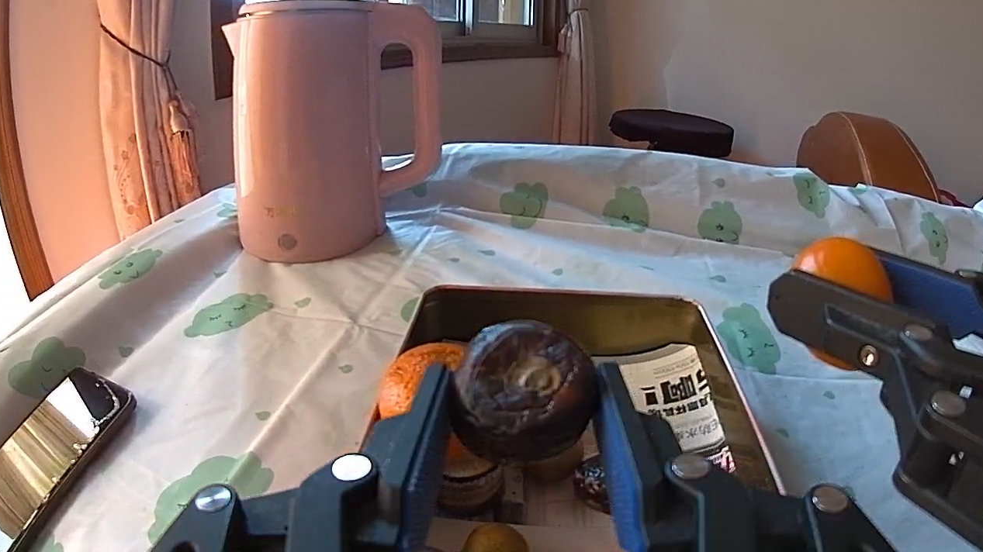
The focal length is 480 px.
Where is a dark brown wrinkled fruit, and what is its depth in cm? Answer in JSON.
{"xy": [528, 393], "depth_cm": 10.5}
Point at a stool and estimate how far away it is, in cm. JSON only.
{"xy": [666, 131], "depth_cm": 200.5}
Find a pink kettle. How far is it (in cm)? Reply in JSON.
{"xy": [309, 173], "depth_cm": 34.8}
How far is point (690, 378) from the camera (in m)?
0.235
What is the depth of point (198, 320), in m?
0.279
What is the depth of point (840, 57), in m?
1.897
